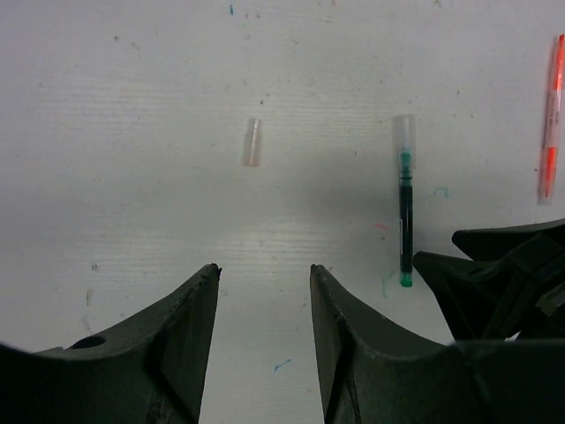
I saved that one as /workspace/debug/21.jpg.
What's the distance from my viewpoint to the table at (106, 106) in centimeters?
22.5

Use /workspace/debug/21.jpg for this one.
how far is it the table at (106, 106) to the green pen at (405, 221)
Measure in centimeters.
23.7

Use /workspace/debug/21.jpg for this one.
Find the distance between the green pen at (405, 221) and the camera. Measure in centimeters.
28.2

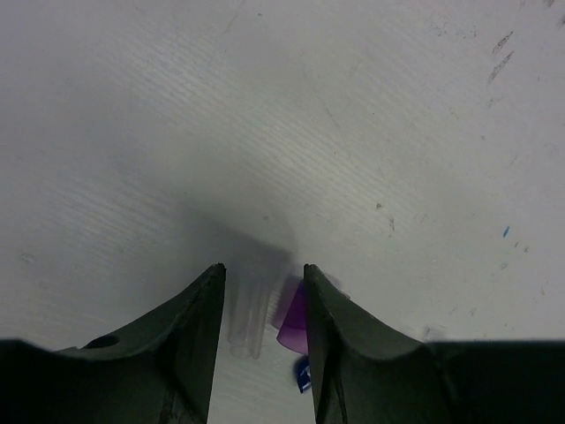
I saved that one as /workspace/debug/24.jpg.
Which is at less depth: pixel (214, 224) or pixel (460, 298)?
pixel (214, 224)

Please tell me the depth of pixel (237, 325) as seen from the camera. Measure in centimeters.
16.3

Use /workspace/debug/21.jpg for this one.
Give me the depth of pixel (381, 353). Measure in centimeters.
6.2

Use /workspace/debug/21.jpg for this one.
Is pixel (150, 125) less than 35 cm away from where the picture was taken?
yes

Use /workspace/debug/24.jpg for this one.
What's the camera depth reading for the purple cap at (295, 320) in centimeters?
16.1

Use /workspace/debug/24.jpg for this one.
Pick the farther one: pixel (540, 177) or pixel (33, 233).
pixel (540, 177)

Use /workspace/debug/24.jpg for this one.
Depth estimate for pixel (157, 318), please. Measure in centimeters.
8.8

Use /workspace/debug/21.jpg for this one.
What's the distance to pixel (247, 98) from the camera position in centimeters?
24.4

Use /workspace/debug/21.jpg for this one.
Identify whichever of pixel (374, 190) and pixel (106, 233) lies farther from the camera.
pixel (374, 190)

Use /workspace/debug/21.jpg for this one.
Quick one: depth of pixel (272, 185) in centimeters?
25.8

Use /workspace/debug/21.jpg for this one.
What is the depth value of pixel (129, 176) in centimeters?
23.5

